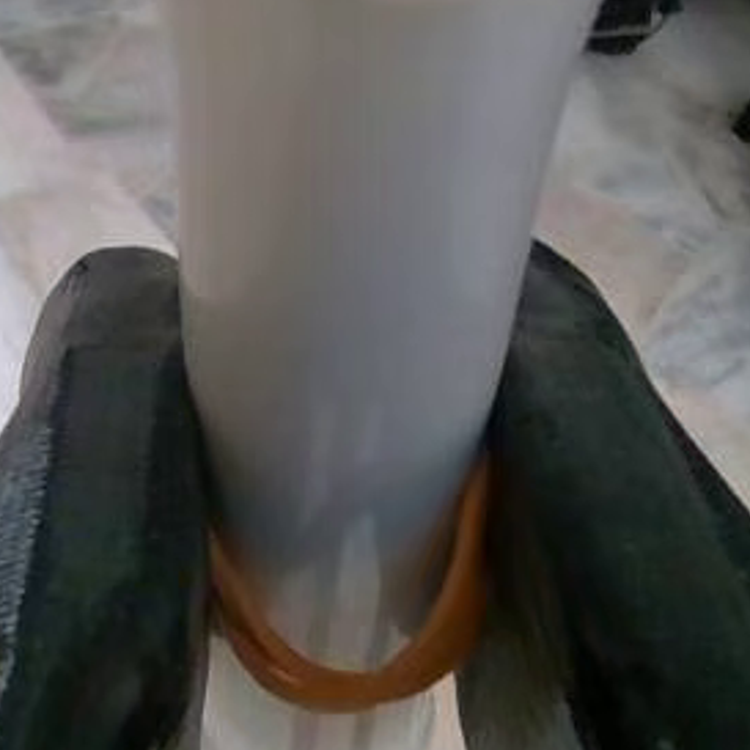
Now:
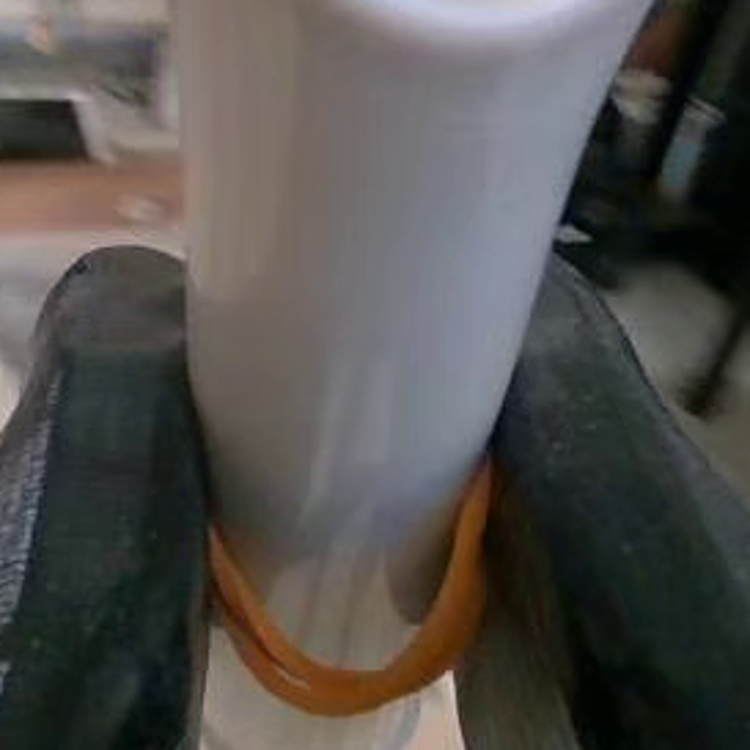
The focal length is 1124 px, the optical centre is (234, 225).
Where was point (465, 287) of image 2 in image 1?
moved
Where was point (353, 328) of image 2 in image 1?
moved
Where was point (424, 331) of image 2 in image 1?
moved
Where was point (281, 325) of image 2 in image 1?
moved
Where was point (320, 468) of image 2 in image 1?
moved
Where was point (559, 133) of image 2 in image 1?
moved
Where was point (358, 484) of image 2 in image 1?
moved
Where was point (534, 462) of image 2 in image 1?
on the gripper
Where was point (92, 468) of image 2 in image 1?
on the gripper
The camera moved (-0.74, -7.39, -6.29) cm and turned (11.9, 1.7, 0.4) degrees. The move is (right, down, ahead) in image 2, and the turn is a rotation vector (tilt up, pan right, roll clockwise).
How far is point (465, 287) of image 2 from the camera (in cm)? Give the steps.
Same point in image 1: it moved, so can't triangulate
Depth by eye ≈ 6.1 cm
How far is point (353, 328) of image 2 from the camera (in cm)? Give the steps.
Same point in image 1: it moved, so can't triangulate
Depth by eye ≈ 6.2 cm
